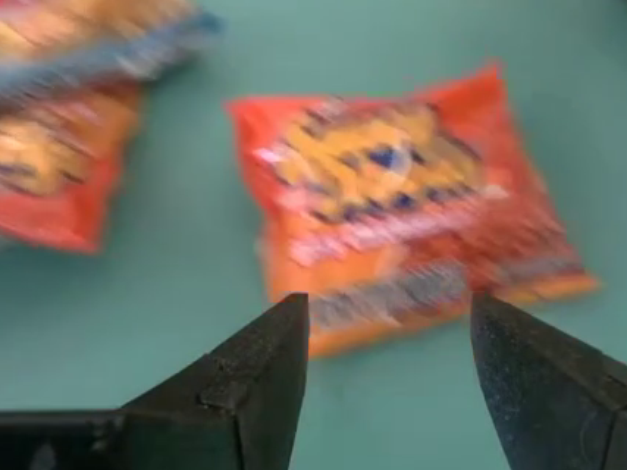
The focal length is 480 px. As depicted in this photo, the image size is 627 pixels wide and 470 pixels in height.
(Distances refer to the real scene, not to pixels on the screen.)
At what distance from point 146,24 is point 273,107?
94mm

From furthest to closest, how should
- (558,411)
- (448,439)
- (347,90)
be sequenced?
(347,90)
(448,439)
(558,411)

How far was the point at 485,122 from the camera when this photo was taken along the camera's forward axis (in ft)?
0.678

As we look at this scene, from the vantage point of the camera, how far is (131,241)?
0.238m

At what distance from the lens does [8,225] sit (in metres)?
0.190

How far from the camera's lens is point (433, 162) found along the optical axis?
7.85 inches

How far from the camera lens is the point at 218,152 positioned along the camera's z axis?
0.257 metres

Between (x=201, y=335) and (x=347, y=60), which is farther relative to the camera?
(x=347, y=60)

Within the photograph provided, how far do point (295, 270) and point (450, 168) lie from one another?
0.257 feet

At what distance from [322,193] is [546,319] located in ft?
0.397

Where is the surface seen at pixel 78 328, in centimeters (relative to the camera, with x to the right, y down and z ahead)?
(-10.6, 4.2, 22.2)

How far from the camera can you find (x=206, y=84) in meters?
0.276

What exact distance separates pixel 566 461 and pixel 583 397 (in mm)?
12

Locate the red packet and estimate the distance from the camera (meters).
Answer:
(408, 206), 0.197 meters

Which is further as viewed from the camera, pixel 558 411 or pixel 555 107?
pixel 555 107

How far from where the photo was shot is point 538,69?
27.4cm

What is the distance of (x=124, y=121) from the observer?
0.254 metres

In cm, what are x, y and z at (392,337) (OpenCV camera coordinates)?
(3.6, 4.6, 21.5)
